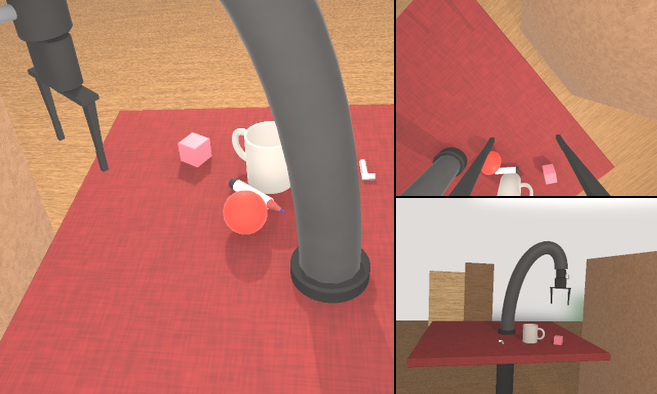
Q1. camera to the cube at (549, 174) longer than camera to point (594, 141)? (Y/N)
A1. N.

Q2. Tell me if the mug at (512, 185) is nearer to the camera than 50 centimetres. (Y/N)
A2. Y.

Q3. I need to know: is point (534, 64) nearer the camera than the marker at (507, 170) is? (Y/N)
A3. N.

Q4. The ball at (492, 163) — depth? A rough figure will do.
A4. ~27 centimetres.

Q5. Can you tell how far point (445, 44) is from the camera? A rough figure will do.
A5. ~26 centimetres.

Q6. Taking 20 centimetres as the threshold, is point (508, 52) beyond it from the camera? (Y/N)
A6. Y.

